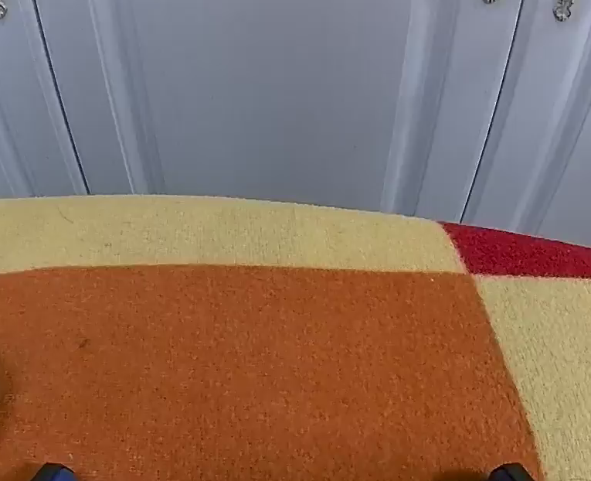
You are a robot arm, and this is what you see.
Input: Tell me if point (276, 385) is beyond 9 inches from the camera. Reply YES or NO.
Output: NO
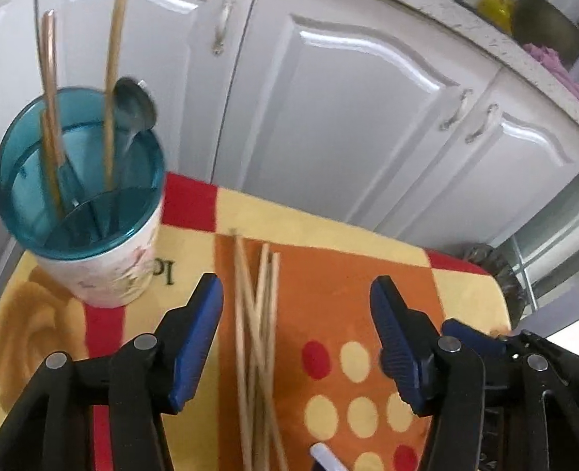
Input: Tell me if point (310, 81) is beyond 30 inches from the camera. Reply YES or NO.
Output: NO
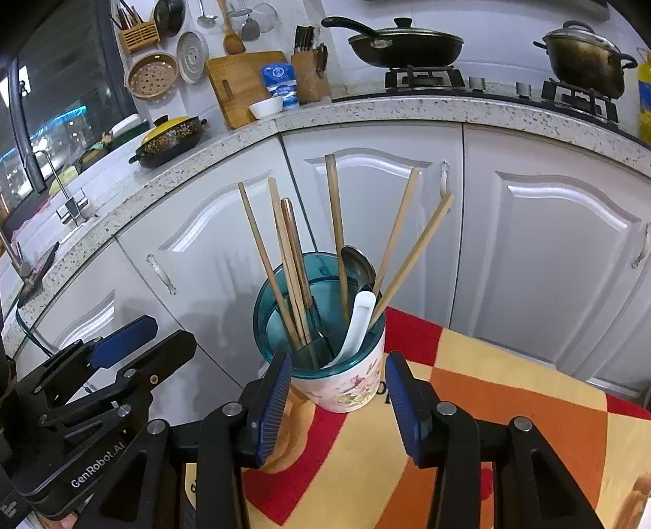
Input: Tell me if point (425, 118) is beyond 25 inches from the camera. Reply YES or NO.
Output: NO
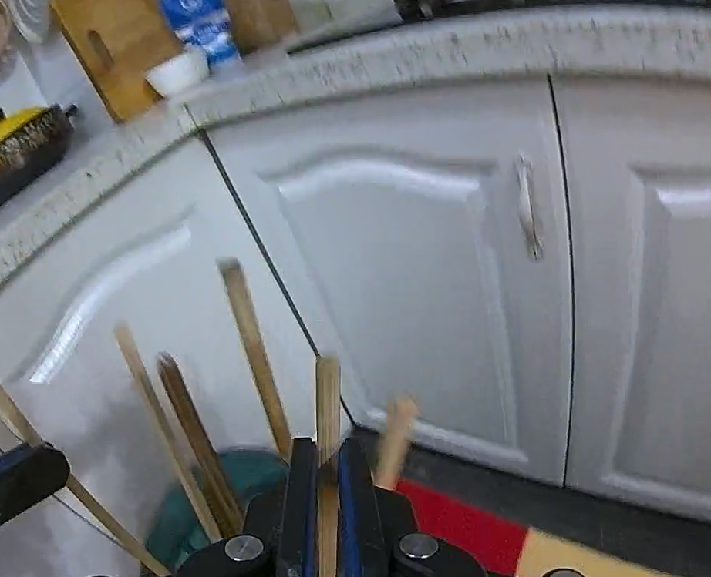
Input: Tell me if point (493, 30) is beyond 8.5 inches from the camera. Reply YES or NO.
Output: YES
